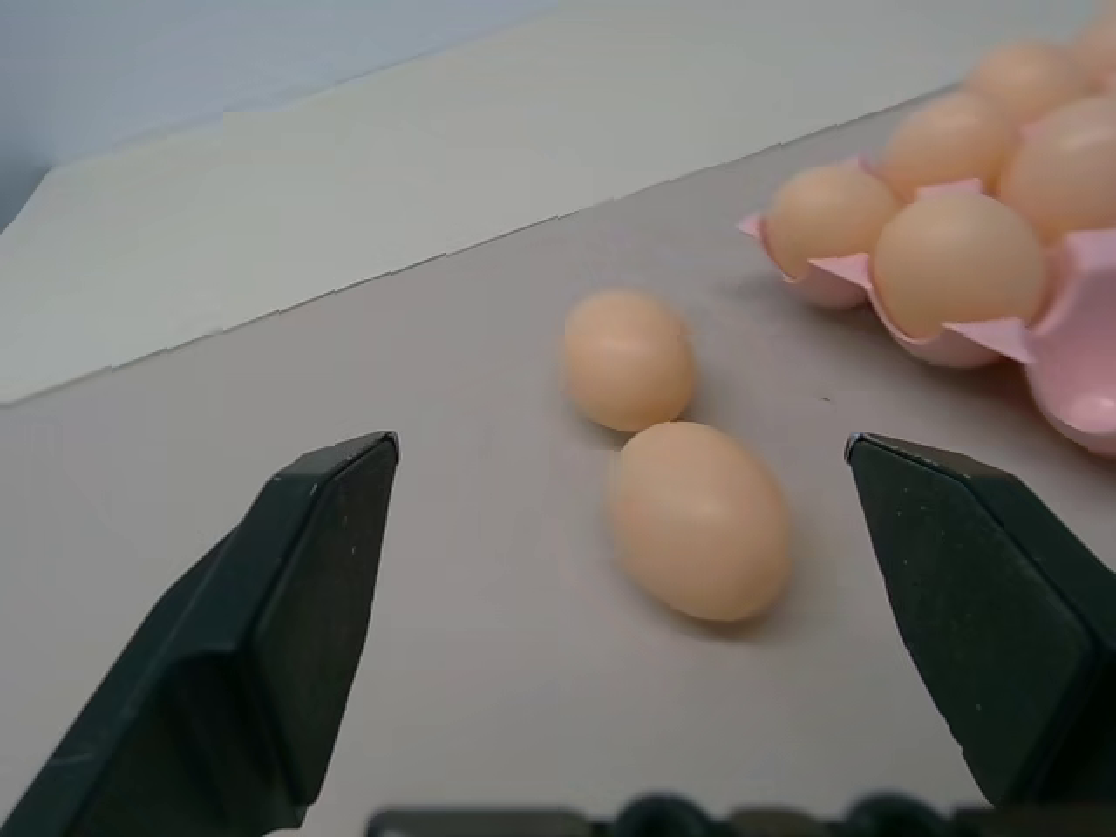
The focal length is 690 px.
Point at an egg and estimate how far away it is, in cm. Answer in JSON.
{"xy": [700, 515], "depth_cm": 14.2}
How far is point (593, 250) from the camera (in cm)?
29.1
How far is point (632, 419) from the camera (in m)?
0.191
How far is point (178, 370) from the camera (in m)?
0.294
